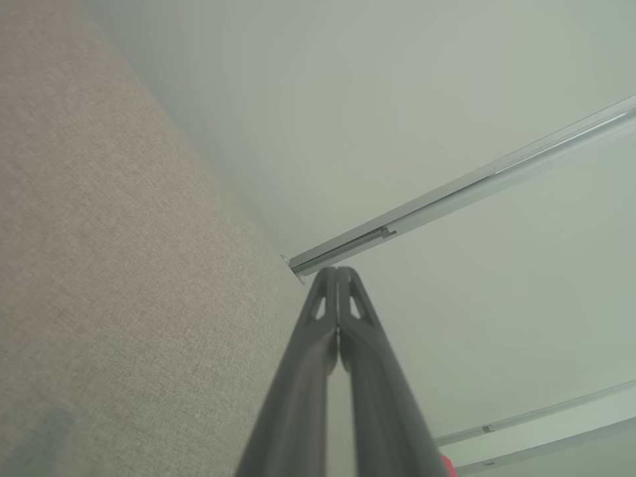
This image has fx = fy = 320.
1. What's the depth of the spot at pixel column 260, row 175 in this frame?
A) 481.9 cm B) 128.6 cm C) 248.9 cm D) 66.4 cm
D) 66.4 cm
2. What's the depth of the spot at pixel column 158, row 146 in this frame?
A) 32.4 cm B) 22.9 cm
A) 32.4 cm
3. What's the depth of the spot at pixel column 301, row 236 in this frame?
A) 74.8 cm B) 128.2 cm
A) 74.8 cm
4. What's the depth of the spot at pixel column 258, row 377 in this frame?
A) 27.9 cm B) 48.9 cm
A) 27.9 cm
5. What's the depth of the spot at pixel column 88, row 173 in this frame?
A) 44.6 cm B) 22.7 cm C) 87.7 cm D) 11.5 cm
B) 22.7 cm
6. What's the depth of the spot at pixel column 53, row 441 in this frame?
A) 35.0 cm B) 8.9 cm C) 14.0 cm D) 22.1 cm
C) 14.0 cm
